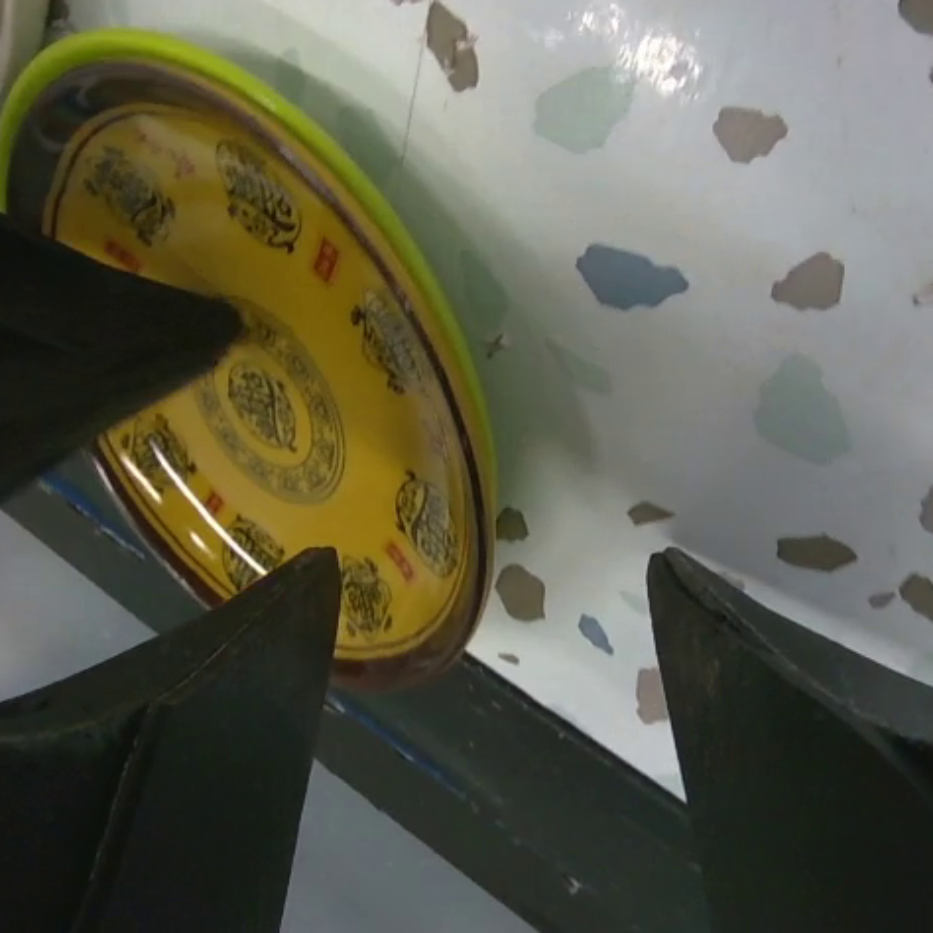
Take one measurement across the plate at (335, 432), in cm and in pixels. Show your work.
True size ≈ 15.0 cm
Edges: (139, 32), (388, 683)
Apparent size = √((388 − 139)² + (683 − 32)²) = 697 px
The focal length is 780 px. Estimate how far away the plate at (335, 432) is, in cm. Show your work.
Distance = focal length × true size ÷ apparent size = 780 × 15.0 ÷ 697 = 16.8 cm
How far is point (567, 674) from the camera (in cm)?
20.0
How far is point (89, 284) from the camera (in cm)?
15.0
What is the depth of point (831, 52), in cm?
10.1
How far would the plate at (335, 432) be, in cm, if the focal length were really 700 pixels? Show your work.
Distance = focal length × true size ÷ apparent size = 700 × 15.0 ÷ 697 = 15.1 cm
